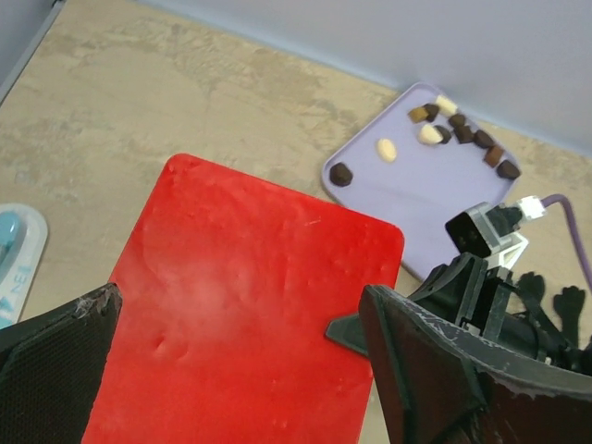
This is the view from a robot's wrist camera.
In the photo, the chocolate at (340, 176) is found to the right of the gripper.
From where the picture was taken, the chocolate at (340, 176) is about 51.8 cm away.
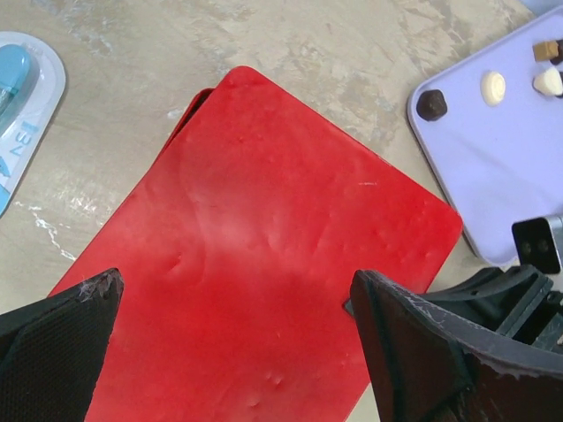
In the photo, the tray at (520, 165) is found to the right of the gripper.
From where the picture was taken, the chocolate at (431, 103) is about 39.4 cm away.
